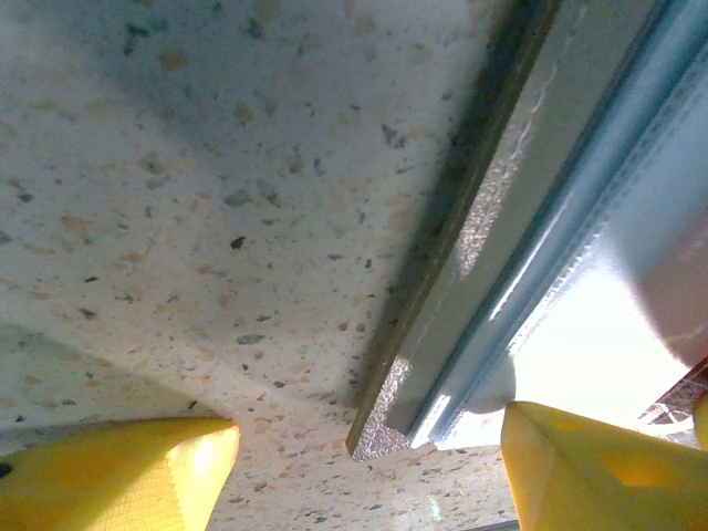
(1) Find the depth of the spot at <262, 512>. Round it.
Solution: 11 cm
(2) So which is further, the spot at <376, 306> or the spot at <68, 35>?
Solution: the spot at <376, 306>
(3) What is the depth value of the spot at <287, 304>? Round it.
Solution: 7 cm
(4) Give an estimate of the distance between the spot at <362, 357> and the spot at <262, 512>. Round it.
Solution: 6 cm
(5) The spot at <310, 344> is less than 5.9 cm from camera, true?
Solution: no
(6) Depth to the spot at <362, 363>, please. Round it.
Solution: 8 cm
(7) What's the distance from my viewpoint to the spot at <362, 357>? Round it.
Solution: 8 cm
